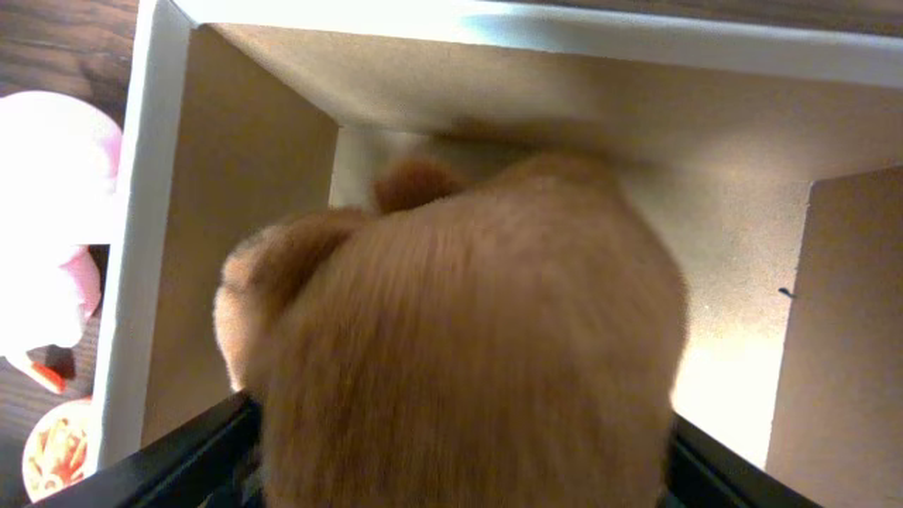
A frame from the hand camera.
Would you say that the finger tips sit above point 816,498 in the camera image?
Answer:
yes
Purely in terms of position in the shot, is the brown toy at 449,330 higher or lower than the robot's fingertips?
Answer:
higher
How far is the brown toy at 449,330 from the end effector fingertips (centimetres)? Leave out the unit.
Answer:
3.6
